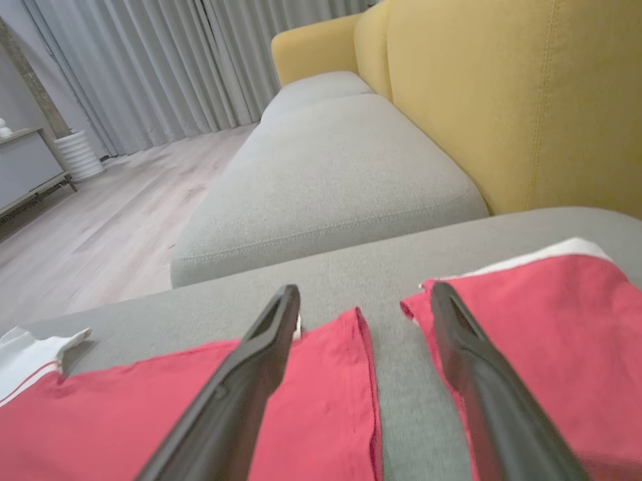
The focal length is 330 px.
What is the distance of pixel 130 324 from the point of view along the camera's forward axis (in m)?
0.360

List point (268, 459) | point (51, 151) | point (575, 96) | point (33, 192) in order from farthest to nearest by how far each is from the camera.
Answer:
1. point (51, 151)
2. point (33, 192)
3. point (575, 96)
4. point (268, 459)

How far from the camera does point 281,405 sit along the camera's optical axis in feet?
0.690

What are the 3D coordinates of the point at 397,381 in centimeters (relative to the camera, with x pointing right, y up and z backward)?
(5.1, -9.4, -20.9)

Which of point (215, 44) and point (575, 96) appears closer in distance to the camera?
point (575, 96)

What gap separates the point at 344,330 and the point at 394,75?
1.271 m

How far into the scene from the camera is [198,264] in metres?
0.554

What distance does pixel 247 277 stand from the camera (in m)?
0.393

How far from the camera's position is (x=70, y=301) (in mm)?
1254

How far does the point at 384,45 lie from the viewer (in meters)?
1.400

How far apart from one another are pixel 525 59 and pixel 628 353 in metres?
0.395

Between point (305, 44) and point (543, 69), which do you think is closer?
point (543, 69)

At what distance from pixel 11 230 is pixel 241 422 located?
2.943 metres

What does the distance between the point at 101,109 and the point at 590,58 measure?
4.079 m

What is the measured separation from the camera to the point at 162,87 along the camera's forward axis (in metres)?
3.385

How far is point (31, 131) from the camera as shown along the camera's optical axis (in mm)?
2448

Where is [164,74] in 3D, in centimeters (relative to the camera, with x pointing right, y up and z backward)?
(-144.3, 154.3, -334.1)

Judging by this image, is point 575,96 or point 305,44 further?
point 305,44

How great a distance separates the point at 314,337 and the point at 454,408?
115 mm

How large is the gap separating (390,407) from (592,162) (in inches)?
17.72

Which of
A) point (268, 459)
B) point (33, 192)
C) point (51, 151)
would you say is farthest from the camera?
point (51, 151)

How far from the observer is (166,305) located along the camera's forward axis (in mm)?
380

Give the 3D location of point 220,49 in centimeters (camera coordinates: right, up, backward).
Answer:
(-90.8, 174.6, -324.3)
